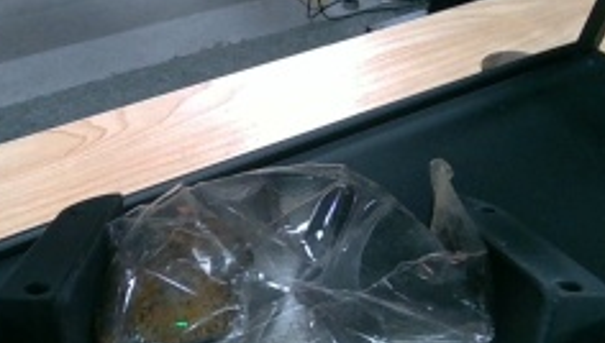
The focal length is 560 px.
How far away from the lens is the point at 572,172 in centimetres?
29.8

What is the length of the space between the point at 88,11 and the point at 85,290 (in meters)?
1.799

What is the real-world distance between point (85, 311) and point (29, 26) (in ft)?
5.802

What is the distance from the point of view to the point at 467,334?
64 mm

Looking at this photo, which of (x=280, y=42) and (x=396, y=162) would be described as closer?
(x=396, y=162)

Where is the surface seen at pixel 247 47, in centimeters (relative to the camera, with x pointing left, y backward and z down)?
(15.9, -156.6, -34.6)

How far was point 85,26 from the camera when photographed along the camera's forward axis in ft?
5.258

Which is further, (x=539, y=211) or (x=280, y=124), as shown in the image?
(x=280, y=124)

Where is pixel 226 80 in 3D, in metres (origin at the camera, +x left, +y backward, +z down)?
(0.049, -0.355, -0.058)

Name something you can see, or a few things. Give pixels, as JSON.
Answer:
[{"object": "film-capped jar", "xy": [296, 341]}]

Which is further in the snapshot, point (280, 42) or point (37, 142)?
point (280, 42)

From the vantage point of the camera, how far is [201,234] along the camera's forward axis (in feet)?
0.228

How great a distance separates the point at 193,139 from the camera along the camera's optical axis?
12.10 inches

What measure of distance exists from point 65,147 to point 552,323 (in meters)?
0.279

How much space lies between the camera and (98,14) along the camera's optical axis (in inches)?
65.27

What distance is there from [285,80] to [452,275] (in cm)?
29.8

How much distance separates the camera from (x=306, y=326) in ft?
0.200

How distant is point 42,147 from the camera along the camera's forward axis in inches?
11.64
